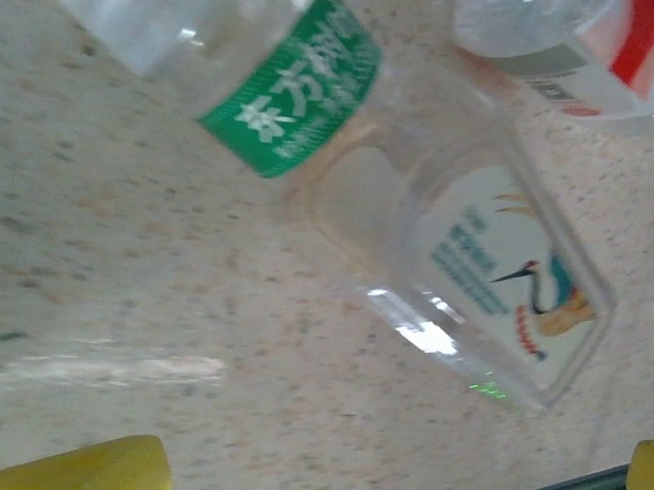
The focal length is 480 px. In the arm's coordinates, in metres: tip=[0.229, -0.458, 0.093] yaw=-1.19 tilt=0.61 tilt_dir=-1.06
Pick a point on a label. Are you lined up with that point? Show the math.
Label: at (317, 77)
Spot straight below the gripper: (260, 319)
Offset right in the picture: about 0.002 m
Offset up in the picture: about 0.070 m
Picture right, in the arm's axes = (cos(yaw), sin(yaw)) = (cos(-1.19), sin(-1.19)) = (0.372, -0.928)
Picture up, in the arm's axes = (-sin(yaw), cos(yaw)) = (0.928, 0.372)
Move = offset right * picture right + offset up * picture up = 0.002 * (0.372, -0.928) + 0.070 * (0.928, 0.372) = (0.066, 0.024) m
Goal = tip + move = (0.229, -0.458) + (0.066, 0.024) = (0.295, -0.434) m
Length of the move = sqrt(0.066^2 + 0.024^2) = 0.070 m
Lined up (within 0.02 m)? 0.070 >= 0.02, so no
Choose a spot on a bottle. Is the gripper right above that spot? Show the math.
Bottle: at (415, 184)
Spot straight below the gripper: (260, 319)
Offset right in the picture: about 0.022 m
Offset up in the picture: about 0.049 m
Picture right, in the arm's axes = (cos(yaw), sin(yaw)) = (cos(-1.19), sin(-1.19)) = (0.372, -0.928)
Picture up, in the arm's axes = (-sin(yaw), cos(yaw)) = (0.928, 0.372)
Move = offset right * picture right + offset up * picture up = 0.022 * (0.372, -0.928) + 0.049 * (0.928, 0.372) = (0.054, -0.002) m
Goal = tip + move = (0.229, -0.458) + (0.054, -0.002) = (0.283, -0.460) m
Length of the move = sqrt(0.054^2 + (-0.002)^2) = 0.054 m
Lined up (within 0.02 m)? 0.054 >= 0.02, so no
